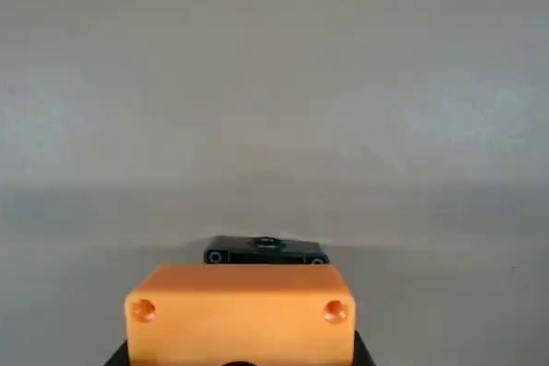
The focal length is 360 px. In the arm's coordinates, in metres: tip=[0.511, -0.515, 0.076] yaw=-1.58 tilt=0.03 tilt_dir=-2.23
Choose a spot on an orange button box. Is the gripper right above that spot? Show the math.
Orange button box: pixel (240, 338)
Going straight down, the gripper lands at: (248, 338)
Error right in the picture: about 0.000 m
Error up in the picture: about 0.018 m
Picture right, in the arm's axes = (cos(yaw), sin(yaw)) = (cos(-1.58), sin(-1.58)) = (-0.009, -1.000)
Picture up, in the arm's axes = (-sin(yaw), cos(yaw)) = (1.000, -0.009)
Move = error right * picture right + error up * picture up = 0.000 * (-0.009, -1.000) + 0.018 * (1.000, -0.009) = (0.018, 0.000) m
New position = tip + move = (0.511, -0.515) + (0.018, 0.000) = (0.529, -0.515) m
Distance to move = sqrt(0.018^2 + 0.000^2) = 0.018 m
Lined up (within 0.02 m)? 0.018 < 0.02, so yes
